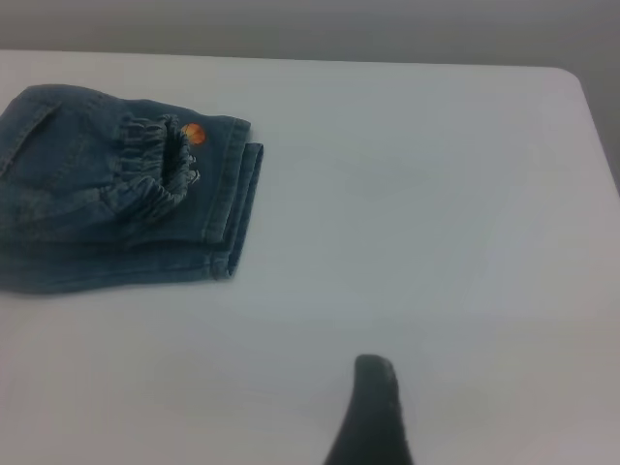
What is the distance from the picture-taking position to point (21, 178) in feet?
1.833

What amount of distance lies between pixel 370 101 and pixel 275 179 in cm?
17.2

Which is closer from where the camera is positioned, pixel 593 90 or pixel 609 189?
pixel 609 189

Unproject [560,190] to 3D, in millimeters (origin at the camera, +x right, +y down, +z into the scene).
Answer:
(258, -47, 600)

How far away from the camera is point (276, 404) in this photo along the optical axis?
0.451 m

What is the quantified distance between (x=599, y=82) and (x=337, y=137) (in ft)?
1.356

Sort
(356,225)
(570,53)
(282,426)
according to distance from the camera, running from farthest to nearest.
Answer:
(570,53) → (356,225) → (282,426)

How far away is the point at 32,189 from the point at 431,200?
1.250 ft

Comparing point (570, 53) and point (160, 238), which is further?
point (570, 53)

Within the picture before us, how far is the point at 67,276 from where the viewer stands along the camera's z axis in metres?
0.519

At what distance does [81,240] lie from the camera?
0.530 metres

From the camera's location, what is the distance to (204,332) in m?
0.491

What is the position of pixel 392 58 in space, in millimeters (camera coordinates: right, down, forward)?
(121, -247, 818)

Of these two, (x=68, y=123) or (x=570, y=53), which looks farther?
(x=570, y=53)

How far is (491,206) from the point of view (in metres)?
0.586

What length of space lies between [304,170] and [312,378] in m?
0.238

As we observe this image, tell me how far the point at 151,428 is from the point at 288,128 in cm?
36.3

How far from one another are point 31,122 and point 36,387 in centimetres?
27.7

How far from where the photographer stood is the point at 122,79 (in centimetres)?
72.8

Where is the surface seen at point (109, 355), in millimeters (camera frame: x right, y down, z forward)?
(-157, 95, 477)

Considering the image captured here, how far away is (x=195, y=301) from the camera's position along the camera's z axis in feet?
1.677

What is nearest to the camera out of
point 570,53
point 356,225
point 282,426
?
point 282,426

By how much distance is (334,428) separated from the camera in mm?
440
